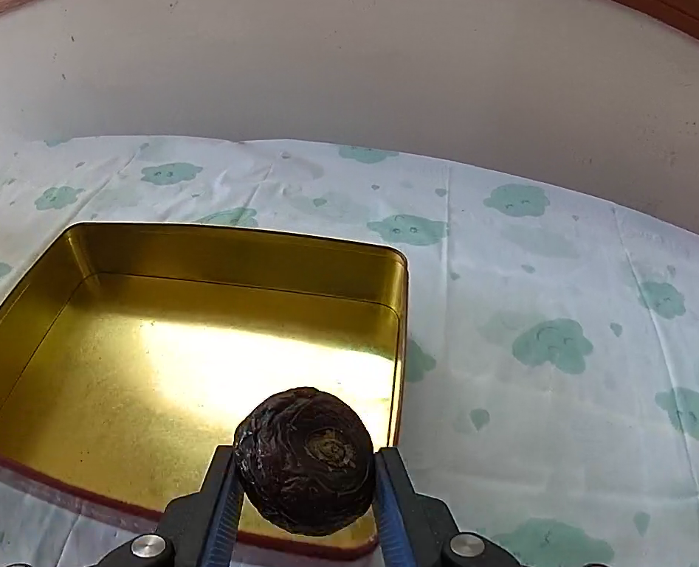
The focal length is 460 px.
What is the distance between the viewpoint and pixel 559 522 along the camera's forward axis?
194 mm

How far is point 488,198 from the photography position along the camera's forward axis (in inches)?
16.32

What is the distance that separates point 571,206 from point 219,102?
0.474 metres

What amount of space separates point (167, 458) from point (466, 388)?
0.568 feet

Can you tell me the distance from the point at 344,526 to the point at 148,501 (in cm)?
13.9

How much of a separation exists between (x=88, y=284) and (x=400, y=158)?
316 mm

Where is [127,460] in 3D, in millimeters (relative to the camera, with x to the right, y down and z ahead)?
(-117, 92, 206)

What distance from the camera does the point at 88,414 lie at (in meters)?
0.224

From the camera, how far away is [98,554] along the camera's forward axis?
0.541 ft

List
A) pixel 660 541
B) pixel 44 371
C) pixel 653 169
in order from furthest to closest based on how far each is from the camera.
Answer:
pixel 653 169
pixel 44 371
pixel 660 541

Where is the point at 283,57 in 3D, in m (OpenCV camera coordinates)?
(-0.079, -0.299, 0.538)

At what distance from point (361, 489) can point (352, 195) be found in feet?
1.082

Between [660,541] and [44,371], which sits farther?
[44,371]

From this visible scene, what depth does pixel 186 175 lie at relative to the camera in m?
0.431

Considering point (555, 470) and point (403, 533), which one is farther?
point (555, 470)

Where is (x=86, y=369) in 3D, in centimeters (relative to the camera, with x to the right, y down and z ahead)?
(-16.5, 5.0, 24.9)

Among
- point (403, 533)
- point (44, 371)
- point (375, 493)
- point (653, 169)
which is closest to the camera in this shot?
point (403, 533)

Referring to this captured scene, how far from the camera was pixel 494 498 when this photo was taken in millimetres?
205

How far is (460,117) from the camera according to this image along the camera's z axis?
543 millimetres

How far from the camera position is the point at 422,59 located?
0.507m

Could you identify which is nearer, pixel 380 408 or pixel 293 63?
pixel 380 408

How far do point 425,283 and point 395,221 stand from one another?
78 mm

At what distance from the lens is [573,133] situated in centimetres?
51.6
